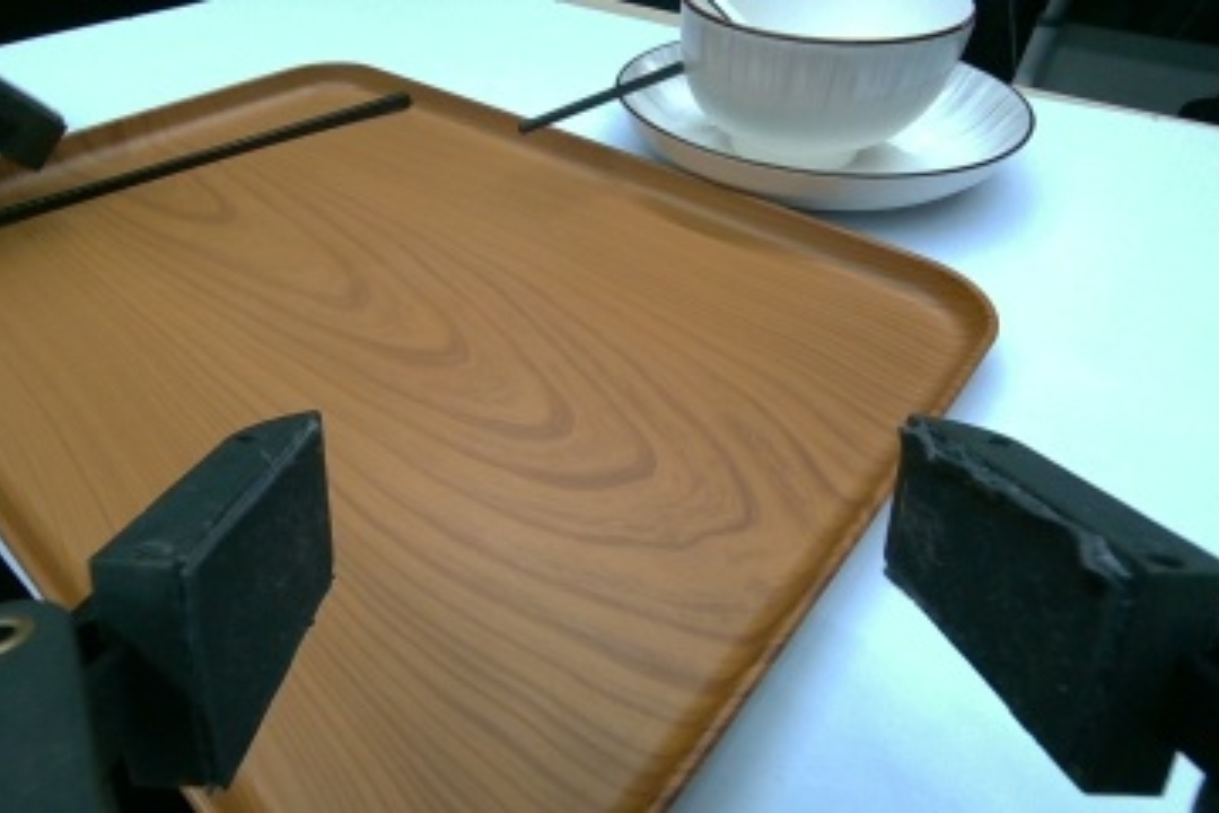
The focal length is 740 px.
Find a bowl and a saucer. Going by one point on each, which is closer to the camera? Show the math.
Bowl: at (817, 76), depth ≈ 26.8 cm
Saucer: at (970, 130), depth ≈ 33.3 cm
Compare the depths: 26.8 < 33.3
Closer: bowl
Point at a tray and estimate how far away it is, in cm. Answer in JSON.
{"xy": [611, 364], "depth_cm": 23.2}
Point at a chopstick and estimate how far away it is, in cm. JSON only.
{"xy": [394, 103], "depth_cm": 38.2}
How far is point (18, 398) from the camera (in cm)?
22.1
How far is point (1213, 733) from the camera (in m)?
0.061
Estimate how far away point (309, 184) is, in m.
0.324
